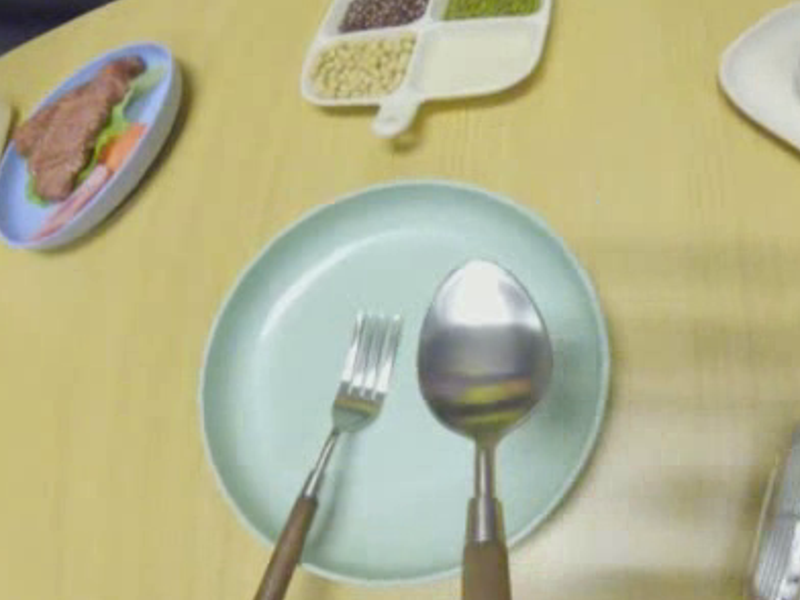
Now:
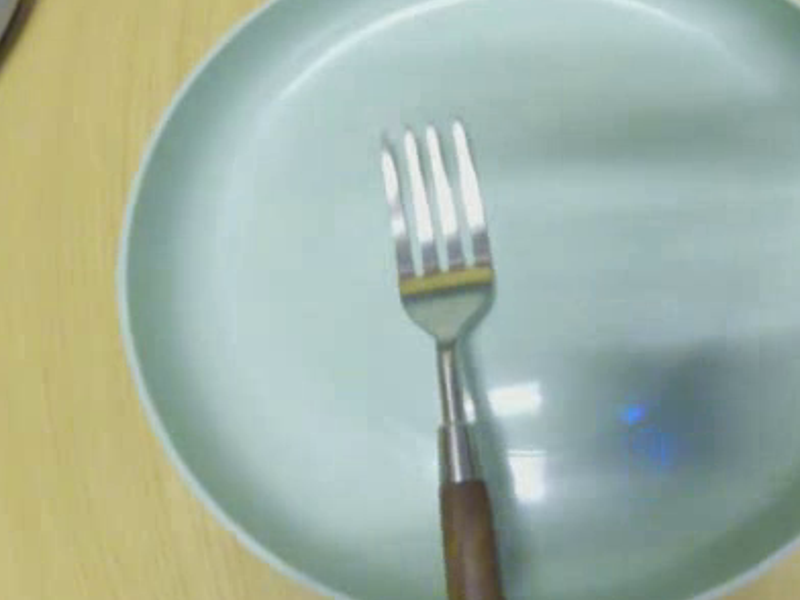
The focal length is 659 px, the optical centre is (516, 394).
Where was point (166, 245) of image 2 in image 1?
[233, 346]
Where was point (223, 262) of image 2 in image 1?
[261, 361]
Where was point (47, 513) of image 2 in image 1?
[134, 465]
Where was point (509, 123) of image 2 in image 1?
[417, 317]
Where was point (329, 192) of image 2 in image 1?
[320, 337]
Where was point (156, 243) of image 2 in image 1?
[228, 344]
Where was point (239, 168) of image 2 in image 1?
[280, 311]
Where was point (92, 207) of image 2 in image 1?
[204, 303]
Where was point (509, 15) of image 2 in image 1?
[440, 245]
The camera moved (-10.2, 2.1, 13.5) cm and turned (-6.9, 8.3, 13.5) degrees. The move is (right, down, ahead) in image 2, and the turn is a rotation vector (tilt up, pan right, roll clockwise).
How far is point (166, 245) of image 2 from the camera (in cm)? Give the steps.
Match in image 1: (233, 346)
Lens distortion: too large to triangulate
Estimated depth ≈ 15.1 cm
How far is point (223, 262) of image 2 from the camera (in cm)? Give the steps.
Match in image 1: (261, 361)
Lens distortion: too large to triangulate
Estimated depth ≈ 16.0 cm
